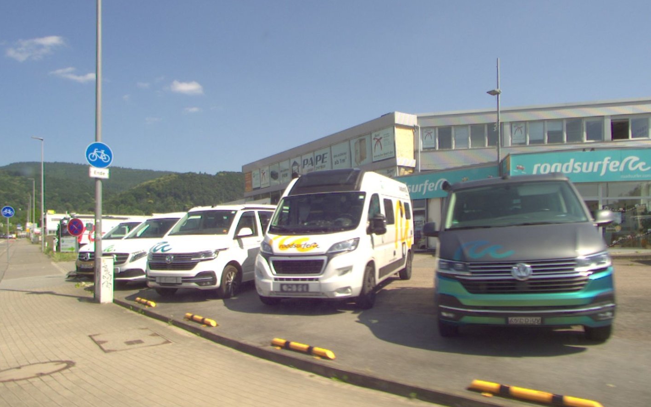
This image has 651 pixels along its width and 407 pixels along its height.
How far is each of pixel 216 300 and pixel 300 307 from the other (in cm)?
205

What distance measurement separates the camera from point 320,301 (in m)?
8.52

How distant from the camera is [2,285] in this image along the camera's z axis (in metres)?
13.3

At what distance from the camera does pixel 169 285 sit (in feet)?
28.8

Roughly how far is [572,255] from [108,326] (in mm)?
6789

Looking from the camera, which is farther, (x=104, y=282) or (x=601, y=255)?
(x=104, y=282)

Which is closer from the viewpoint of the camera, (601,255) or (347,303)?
(601,255)

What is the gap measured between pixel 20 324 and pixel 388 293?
22.3 ft

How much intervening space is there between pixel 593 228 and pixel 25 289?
13.2 m

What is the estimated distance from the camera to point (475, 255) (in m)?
4.97

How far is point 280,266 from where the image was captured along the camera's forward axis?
24.8ft

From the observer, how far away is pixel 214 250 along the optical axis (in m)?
8.90

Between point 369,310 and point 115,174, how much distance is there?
6.76m

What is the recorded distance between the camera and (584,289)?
4.55 metres

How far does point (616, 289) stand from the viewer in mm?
4635

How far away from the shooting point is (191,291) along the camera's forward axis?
10356 millimetres

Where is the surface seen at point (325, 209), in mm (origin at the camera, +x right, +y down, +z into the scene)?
(-24, 136, 11038)

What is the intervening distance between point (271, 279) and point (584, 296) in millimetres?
4512

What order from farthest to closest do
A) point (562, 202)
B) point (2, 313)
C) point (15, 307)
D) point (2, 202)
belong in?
point (2, 202), point (15, 307), point (2, 313), point (562, 202)

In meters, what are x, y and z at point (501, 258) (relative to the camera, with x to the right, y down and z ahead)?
(1.89, 0.58, 4.90)

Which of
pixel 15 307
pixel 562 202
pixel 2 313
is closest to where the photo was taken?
pixel 562 202

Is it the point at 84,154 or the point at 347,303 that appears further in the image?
the point at 84,154

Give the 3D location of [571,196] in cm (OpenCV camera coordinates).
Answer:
(305, -7, 575)
